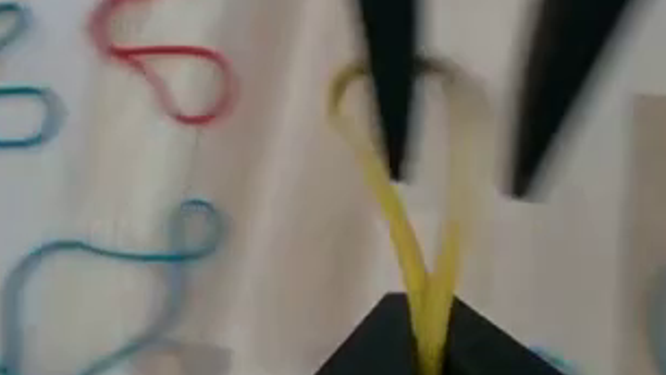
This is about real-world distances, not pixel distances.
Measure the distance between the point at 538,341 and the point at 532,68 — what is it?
15.8 cm

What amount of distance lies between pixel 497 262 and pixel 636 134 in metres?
0.072

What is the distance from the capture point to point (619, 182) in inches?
9.92

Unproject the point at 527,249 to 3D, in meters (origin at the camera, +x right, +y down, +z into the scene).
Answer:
(0.070, 0.022, 0.248)

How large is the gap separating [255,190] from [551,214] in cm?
11.1

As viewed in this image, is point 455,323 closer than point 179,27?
Yes

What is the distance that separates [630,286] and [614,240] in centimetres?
1.7

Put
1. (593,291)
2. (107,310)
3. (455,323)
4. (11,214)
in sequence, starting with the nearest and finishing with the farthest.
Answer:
(455,323), (593,291), (107,310), (11,214)

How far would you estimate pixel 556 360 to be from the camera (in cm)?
23.3

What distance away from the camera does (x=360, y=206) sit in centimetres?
26.4

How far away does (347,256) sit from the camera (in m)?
0.258

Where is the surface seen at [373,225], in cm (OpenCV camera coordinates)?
(1.5, 1.4, 26.1)

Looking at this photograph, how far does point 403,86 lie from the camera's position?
0.336 feet

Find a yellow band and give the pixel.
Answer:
[416, 273]

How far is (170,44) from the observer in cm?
30.4

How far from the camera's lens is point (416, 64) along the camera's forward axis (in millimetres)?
102

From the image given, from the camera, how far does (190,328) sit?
257 mm
